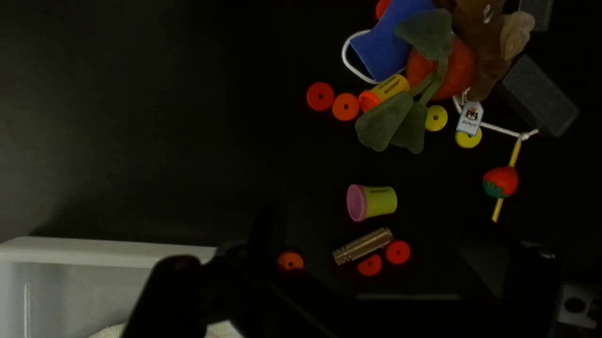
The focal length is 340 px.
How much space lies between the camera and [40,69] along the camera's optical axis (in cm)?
39.3

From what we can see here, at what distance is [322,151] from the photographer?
46.0cm

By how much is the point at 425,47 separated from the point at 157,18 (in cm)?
30.6

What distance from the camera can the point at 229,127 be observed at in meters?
0.435

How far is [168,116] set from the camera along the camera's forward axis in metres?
0.422

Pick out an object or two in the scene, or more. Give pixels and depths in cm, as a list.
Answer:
- metallic tube [361, 246]: 48.7 cm
- dark block [538, 96]: 47.5 cm
- pencil [515, 153]: 49.9 cm

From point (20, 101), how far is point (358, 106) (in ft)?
1.316

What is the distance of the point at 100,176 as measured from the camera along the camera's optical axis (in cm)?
42.9

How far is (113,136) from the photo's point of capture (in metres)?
0.420

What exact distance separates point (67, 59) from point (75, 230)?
0.210 m

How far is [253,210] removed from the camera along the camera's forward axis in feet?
1.522

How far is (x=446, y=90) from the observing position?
1.416ft

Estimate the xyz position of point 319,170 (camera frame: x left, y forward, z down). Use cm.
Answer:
(-2.2, 46.5, -0.1)

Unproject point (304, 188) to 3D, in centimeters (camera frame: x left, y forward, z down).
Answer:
(-0.1, 46.8, 2.4)

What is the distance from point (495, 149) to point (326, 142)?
0.249 m
